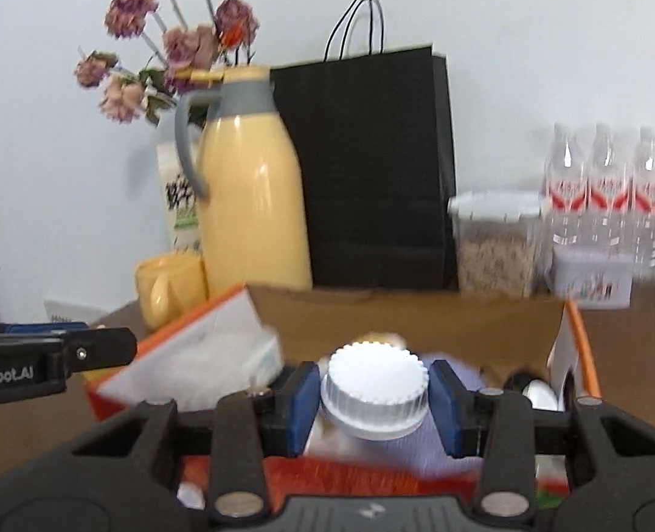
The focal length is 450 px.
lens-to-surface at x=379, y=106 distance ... 55.9 cm
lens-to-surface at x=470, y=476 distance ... 17.9 cm
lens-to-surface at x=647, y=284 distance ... 52.7 cm
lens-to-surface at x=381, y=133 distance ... 56.8 cm
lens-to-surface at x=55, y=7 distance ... 90.9 cm
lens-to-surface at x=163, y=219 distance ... 91.6 cm
